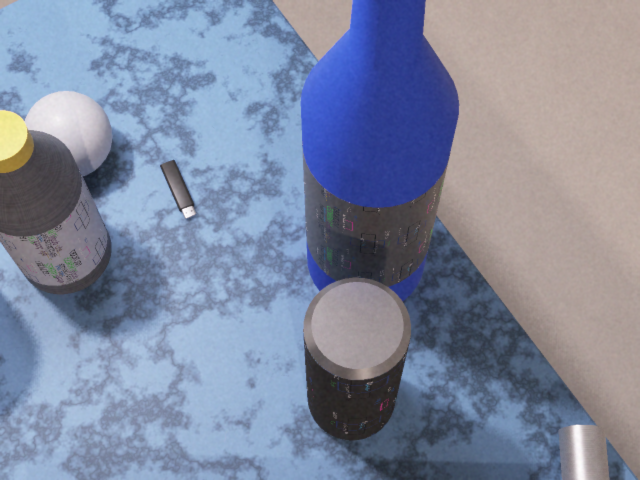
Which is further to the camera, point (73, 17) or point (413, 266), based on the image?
point (73, 17)

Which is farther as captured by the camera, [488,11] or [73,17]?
[488,11]

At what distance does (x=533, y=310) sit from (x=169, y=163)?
73.1 centimetres

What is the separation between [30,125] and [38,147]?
104mm

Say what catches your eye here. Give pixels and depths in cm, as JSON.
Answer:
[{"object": "can", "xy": [354, 356], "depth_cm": 48.7}, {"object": "plug", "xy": [178, 189], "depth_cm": 67.0}]

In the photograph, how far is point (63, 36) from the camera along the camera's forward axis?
2.385 feet

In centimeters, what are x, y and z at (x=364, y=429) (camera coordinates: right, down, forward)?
(2.5, 10.8, 57.9)

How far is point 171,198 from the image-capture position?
673 millimetres

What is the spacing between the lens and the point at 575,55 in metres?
1.451

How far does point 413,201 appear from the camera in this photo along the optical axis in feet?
1.659

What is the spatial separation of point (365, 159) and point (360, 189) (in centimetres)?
2.5

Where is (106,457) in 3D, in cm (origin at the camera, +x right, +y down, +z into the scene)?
(-12.7, 12.9, 60.2)

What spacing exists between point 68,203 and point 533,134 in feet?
3.116

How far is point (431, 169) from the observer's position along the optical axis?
1.592 ft

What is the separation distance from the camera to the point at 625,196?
1357mm

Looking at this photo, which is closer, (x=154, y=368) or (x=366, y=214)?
(x=366, y=214)

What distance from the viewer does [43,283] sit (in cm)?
63.0

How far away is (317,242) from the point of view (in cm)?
57.8
